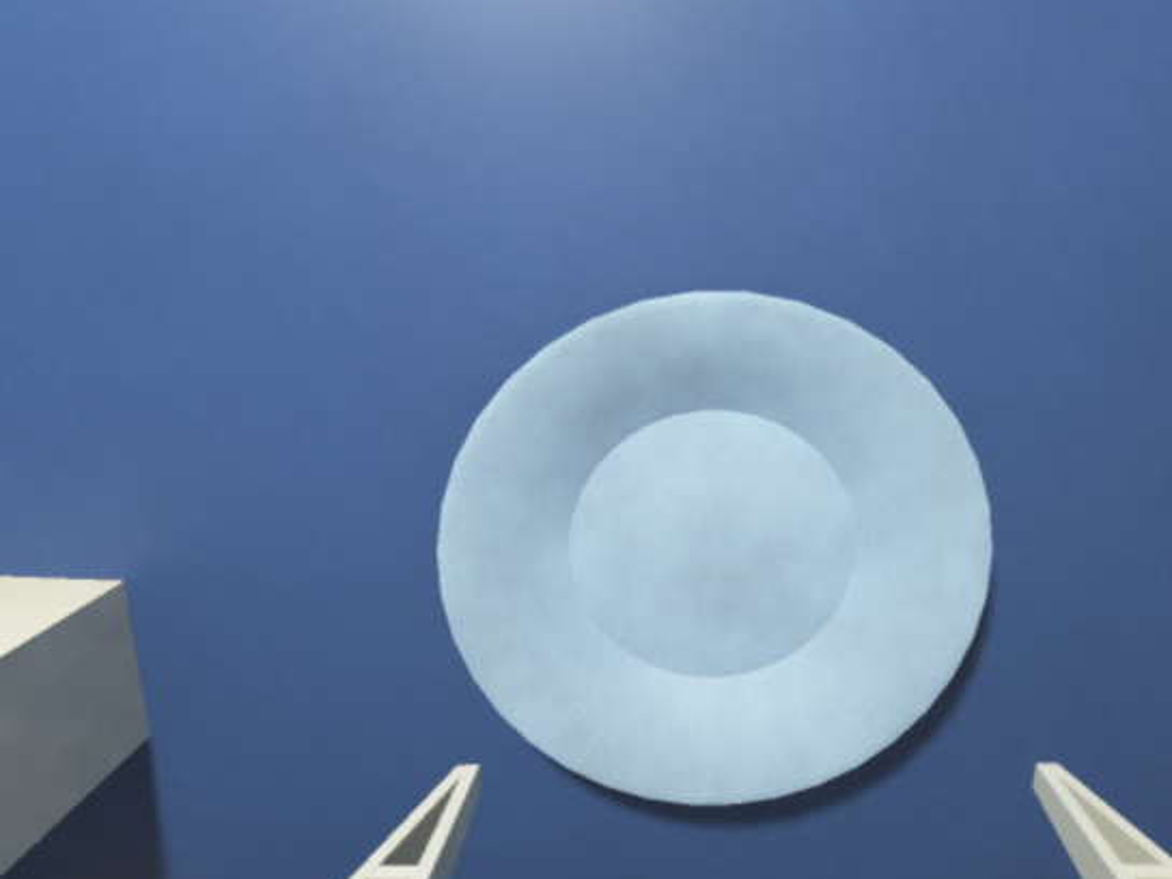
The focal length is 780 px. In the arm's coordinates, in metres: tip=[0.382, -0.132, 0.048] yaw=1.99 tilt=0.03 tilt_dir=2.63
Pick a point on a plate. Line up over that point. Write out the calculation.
Plate: at (714, 548)
Going straight down, the gripper lands at: (726, 578)
Gap right in the image ≈ -0.004 m
Gap up in the image ≈ 0.009 m
Image right, in the arm's axes = (cos(yaw), sin(yaw)) = (cos(1.99), sin(1.99)) = (-0.407, 0.913)
Image up, in the arm's axes = (-sin(yaw), cos(yaw)) = (-0.913, -0.407)
Move = gap right · image right + gap up · image up = -0.004 · (-0.407, 0.913) + 0.009 · (-0.913, -0.407) = (-0.007, -0.007) m
New position = tip + move = (0.382, -0.132) + (-0.007, -0.007) = (0.375, -0.139) m
Length of the move = √((-0.007)² + (-0.007)²) = 0.010 m
Lined up before moving (within 0.02 m)? 0.010 < 0.02, so yes
